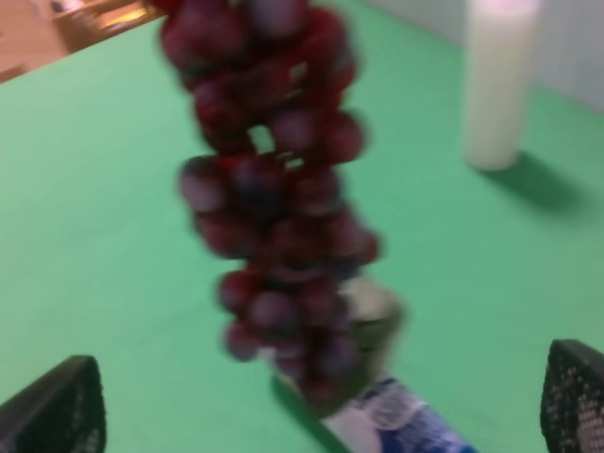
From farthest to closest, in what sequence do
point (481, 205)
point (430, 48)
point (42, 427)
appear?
point (430, 48), point (481, 205), point (42, 427)

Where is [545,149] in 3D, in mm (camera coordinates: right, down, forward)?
(229, -74, 552)

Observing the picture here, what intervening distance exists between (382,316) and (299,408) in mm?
126

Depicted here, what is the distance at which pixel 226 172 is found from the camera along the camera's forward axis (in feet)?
0.652

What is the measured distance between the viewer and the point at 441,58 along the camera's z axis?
0.662 metres

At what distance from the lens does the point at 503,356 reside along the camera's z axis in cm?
40.6

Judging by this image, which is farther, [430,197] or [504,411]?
[430,197]

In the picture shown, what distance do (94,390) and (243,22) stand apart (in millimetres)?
115

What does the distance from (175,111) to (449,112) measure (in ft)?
0.959

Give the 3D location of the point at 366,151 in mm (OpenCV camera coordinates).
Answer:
(61, -74, 561)

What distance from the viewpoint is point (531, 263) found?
0.460m

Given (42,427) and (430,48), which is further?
(430,48)

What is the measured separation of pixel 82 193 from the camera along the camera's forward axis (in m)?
0.550

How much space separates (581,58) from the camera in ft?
1.809

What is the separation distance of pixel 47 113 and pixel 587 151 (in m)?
0.562

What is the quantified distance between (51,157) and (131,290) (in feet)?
0.692

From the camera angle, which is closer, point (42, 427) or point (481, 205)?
point (42, 427)

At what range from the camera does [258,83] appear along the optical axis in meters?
0.180

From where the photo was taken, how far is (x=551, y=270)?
0.455m

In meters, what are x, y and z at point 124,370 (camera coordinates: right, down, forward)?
(-0.130, 0.103, 0.418)

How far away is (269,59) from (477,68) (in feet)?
1.089

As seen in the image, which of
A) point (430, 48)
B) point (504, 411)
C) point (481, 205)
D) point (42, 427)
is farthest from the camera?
point (430, 48)

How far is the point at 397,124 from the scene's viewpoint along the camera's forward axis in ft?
1.927
